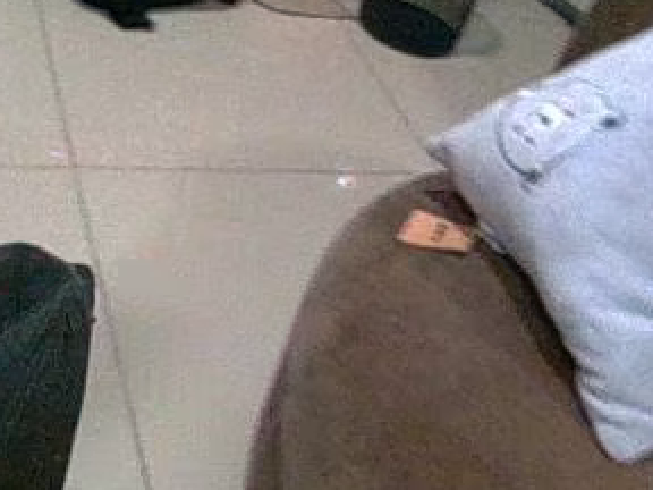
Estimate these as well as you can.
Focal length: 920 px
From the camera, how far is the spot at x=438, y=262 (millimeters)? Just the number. 585
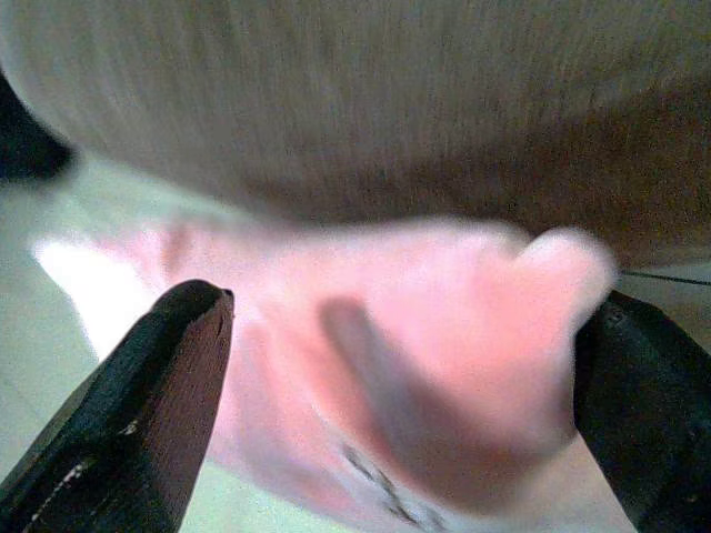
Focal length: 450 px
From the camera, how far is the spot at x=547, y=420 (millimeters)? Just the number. 84
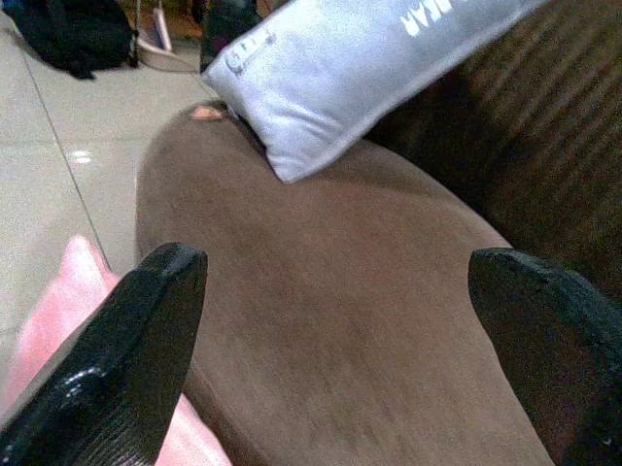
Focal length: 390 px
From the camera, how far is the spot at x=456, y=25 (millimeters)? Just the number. 465
